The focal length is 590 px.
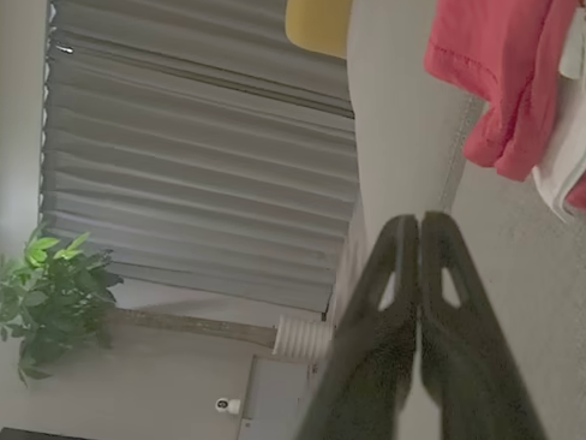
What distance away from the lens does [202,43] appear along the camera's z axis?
3.818 meters

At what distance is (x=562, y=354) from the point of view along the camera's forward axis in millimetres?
224

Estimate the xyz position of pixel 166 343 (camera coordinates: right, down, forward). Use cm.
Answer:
(-77.2, 76.9, 399.8)

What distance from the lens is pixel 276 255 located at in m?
4.408

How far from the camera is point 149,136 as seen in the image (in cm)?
410.2

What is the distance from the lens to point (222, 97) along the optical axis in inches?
154.71

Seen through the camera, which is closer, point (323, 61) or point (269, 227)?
point (323, 61)

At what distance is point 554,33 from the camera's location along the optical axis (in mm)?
190

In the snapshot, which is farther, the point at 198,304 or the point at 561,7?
the point at 198,304

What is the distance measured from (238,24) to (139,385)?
7.250 feet

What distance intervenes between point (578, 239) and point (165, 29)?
3874mm

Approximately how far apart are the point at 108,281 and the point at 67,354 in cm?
52.6

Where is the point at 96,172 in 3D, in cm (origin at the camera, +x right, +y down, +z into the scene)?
(-127.8, -32.4, 425.3)

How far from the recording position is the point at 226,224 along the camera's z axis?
4.338m

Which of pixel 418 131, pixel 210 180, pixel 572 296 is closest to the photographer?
pixel 572 296

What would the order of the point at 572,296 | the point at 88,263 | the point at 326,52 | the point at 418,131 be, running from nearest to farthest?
the point at 572,296, the point at 418,131, the point at 326,52, the point at 88,263

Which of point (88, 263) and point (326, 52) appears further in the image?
point (88, 263)

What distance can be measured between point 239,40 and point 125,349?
6.612 ft

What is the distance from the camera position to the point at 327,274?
4.441 meters

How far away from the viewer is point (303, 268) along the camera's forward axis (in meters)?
4.433

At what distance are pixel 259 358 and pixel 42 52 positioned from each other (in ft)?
7.497

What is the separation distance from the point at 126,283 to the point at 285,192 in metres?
1.328

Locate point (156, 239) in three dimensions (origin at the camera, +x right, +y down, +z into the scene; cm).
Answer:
(-93.1, 13.2, 444.0)
